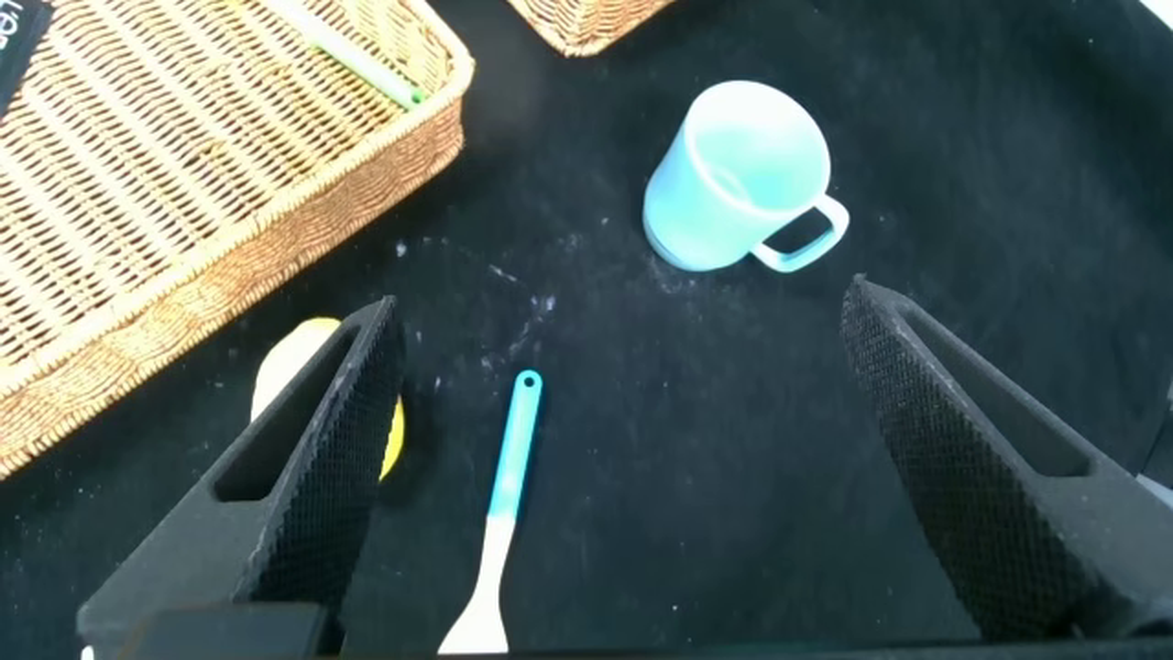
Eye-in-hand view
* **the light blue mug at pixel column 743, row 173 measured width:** 9.2cm
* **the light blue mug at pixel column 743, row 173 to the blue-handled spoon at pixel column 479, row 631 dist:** 28.9cm
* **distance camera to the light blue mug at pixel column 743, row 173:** 35.0cm
